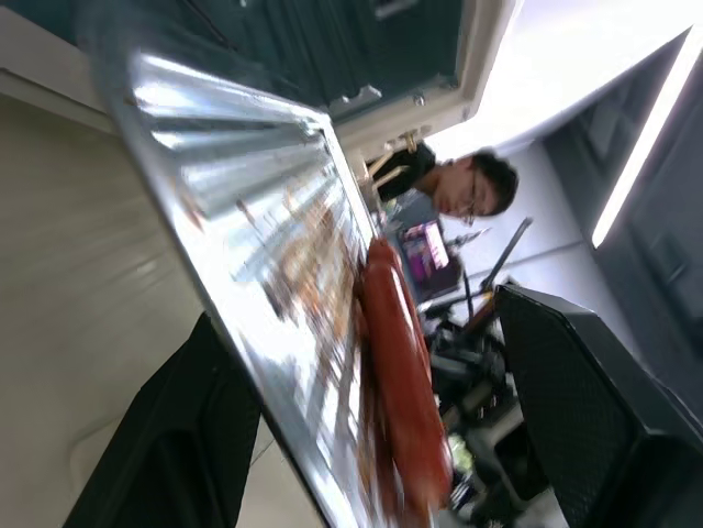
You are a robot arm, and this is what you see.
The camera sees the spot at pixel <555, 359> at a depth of 3 inches.
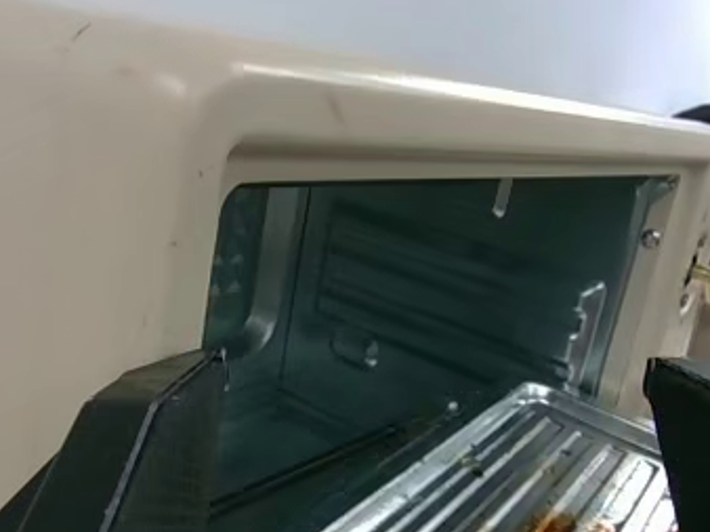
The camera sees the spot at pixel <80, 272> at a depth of 5 inches.
